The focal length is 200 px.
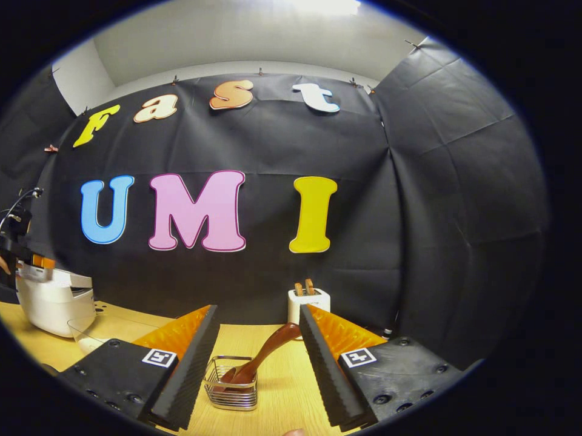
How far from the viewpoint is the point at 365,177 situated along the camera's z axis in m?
0.67

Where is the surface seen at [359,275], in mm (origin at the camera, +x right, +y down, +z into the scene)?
(256, 228, 643)

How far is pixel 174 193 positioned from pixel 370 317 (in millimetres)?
892

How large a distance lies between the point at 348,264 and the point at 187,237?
57.4cm

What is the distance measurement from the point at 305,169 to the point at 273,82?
59.9cm

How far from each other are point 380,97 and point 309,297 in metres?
1.05

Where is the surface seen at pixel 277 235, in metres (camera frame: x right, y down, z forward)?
(-0.043, 0.068, 0.642)

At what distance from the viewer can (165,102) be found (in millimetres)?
644

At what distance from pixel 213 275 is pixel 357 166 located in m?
0.69

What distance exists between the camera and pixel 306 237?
2.158 ft

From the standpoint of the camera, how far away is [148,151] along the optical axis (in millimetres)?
577

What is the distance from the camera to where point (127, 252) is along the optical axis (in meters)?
0.52

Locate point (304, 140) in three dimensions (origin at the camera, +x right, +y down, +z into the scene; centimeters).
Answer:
(5.9, -32.7, 67.4)

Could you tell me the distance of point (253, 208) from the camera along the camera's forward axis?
0.63 meters

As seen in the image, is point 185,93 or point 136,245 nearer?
point 136,245

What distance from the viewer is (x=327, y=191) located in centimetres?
66.7

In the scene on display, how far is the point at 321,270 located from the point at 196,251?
449 mm

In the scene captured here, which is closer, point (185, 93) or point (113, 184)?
point (113, 184)

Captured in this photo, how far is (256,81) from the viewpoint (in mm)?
733

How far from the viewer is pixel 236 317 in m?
0.61
